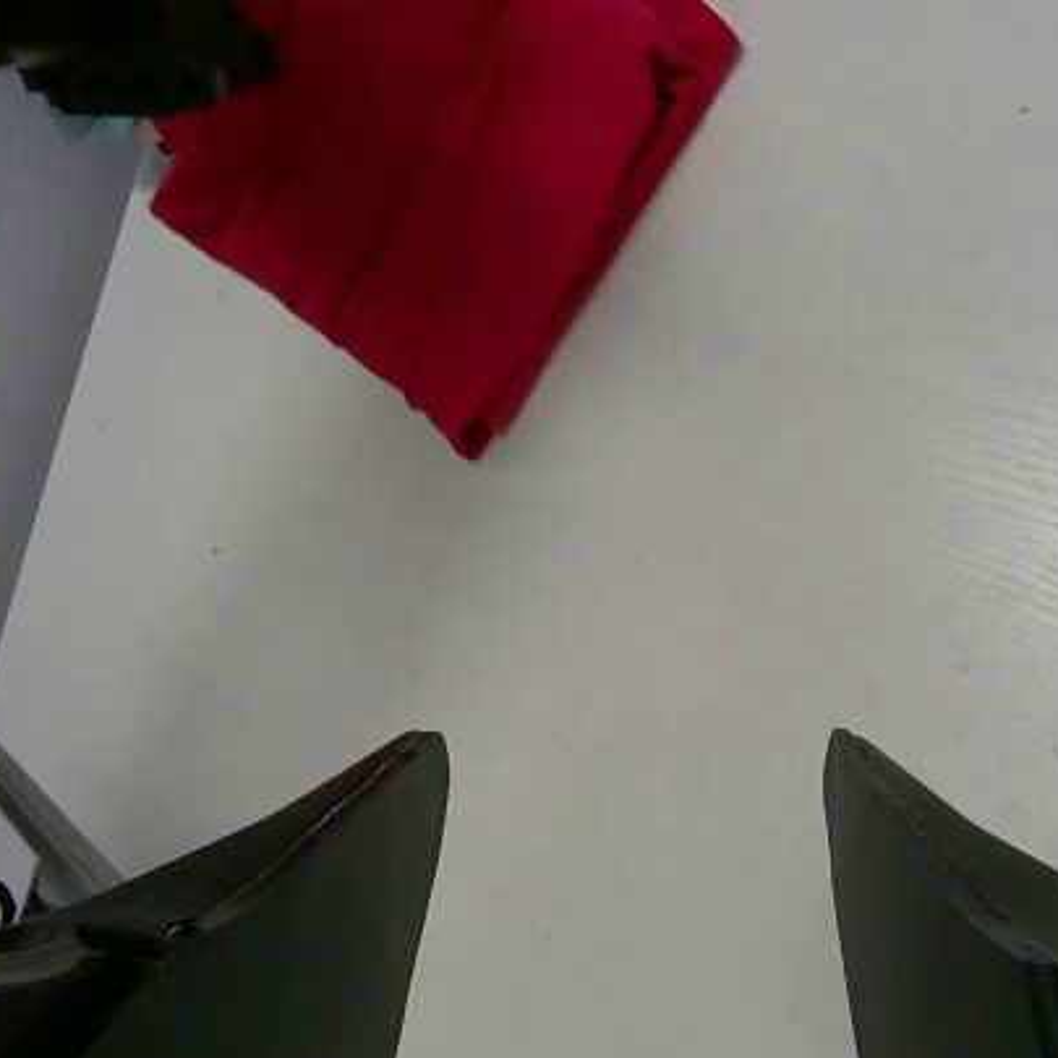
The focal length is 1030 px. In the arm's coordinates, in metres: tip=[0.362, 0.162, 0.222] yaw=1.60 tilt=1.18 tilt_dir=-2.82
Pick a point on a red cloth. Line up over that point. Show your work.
Red cloth: pixel (448, 163)
Spot straight below the gripper: (1039, 808)
Error right in the picture ≈ -0.223 m
Error up in the picture ≈ 0.286 m
Picture right, in the arm's axes = (cos(yaw), sin(yaw)) = (cos(1.60), sin(1.60)) = (-0.029, 1.000)
Picture up, in the arm's axes = (-sin(yaw), cos(yaw)) = (-1.000, -0.029)
Move = error right * picture right + error up * picture up = -0.223 * (-0.029, 1.000) + 0.286 * (-1.000, -0.029) = (-0.280, -0.231) m
Target = tip + move = (0.362, 0.162) + (-0.280, -0.231) = (0.082, -0.069) m
Length of the move = sqrt((-0.280)^2 + (-0.231)^2) = 0.363 m
Already lined up (within 0.02 m)? 0.363 >= 0.02, so no
